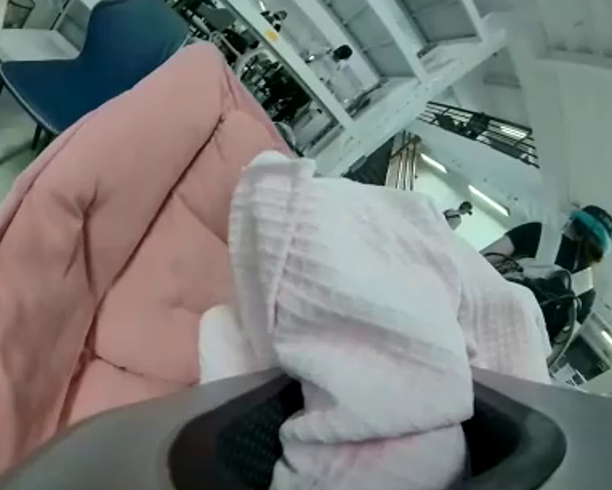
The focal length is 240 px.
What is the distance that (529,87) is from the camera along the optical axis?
1.28 metres

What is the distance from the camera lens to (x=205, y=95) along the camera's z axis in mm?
330

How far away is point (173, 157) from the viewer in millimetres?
326

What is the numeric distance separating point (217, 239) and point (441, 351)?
1.369ft

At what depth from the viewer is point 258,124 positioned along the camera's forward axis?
410 millimetres

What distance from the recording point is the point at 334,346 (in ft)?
0.26

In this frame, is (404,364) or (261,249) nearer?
(404,364)

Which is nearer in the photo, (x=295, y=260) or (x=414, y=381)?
(x=414, y=381)

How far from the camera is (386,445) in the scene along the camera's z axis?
0.208ft

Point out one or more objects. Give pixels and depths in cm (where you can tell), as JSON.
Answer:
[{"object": "cloth", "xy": [353, 337], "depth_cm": 7.8}, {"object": "seat", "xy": [32, 273]}]

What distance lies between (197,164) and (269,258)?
354 mm

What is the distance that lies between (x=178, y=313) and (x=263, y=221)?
0.39 meters

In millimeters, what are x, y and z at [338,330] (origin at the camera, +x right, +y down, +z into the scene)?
(10, 30, 80)

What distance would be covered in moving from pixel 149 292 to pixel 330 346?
39.0cm

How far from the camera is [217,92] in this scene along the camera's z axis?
0.35 meters

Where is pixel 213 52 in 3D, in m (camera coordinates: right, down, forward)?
(-0.164, -0.306, 0.336)

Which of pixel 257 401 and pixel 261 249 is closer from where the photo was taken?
pixel 257 401

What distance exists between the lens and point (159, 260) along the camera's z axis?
0.38m
